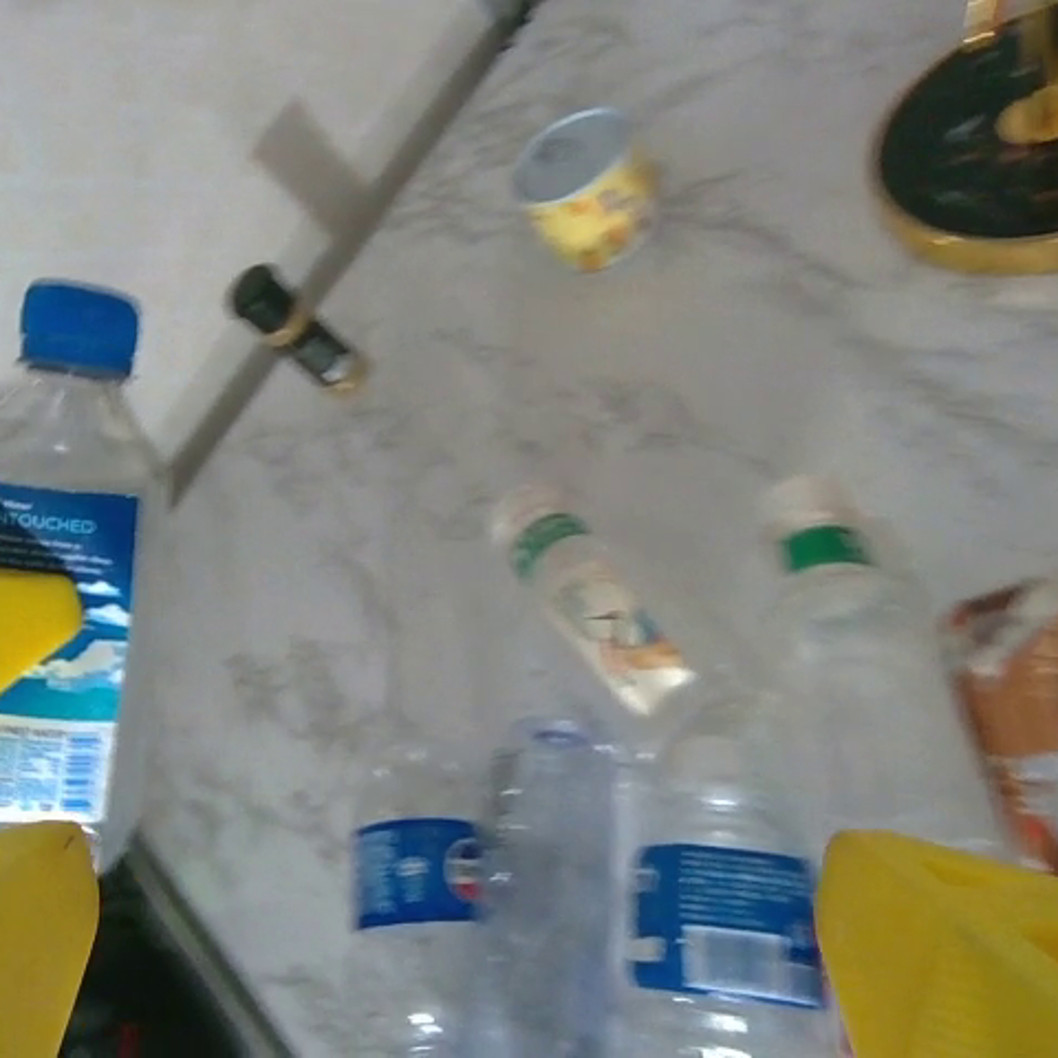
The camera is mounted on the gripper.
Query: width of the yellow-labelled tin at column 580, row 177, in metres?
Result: About 0.072 metres.
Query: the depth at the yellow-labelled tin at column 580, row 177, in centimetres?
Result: About 49.5 centimetres.
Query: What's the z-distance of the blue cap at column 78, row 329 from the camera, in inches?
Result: About 9.0 inches.
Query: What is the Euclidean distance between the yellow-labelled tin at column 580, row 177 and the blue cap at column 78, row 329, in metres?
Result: About 0.351 metres.
